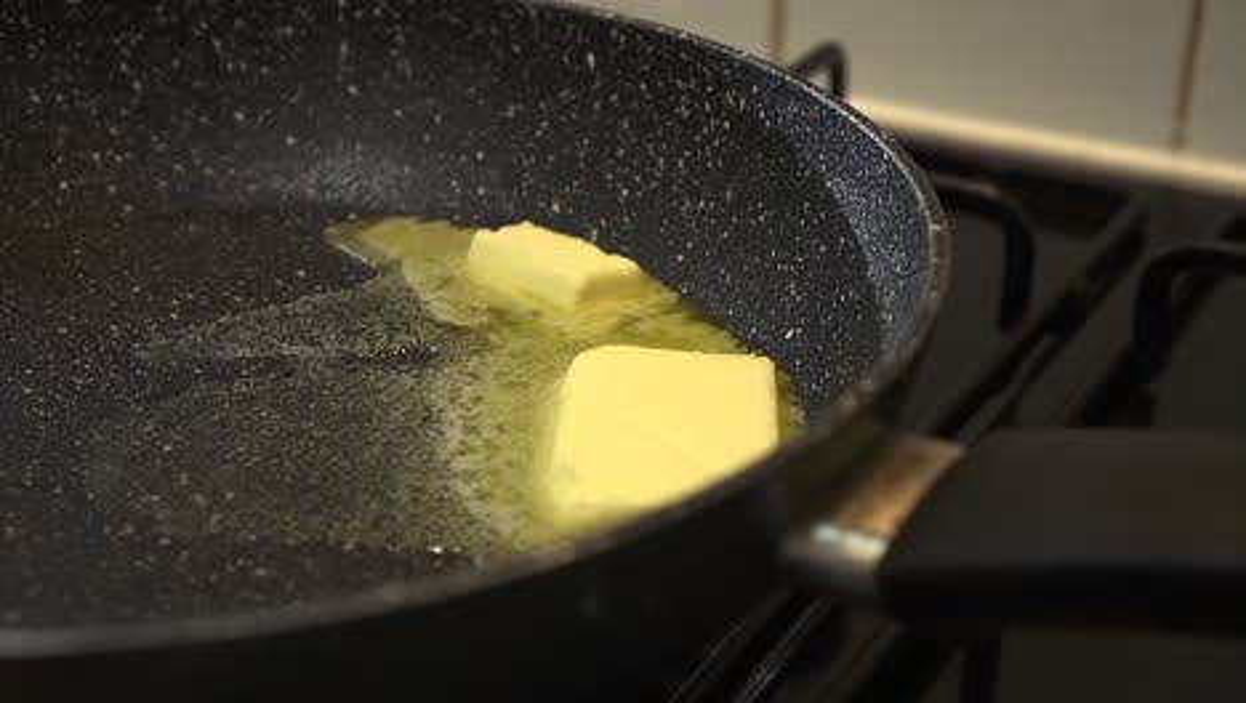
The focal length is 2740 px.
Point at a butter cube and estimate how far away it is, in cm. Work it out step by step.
Location: (653, 427)
Opposite edges: (541, 467), (776, 382)
Size in the image = sqrt((776 - 541)^2 + (467 - 382)^2) = 250 px
Actual size: about 4.3 cm
Depth = focal length * actual size / size in the image = 2740 * 4.3 / 250 = 47.1 cm
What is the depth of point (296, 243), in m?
0.571
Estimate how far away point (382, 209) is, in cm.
58.5
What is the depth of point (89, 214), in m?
0.585
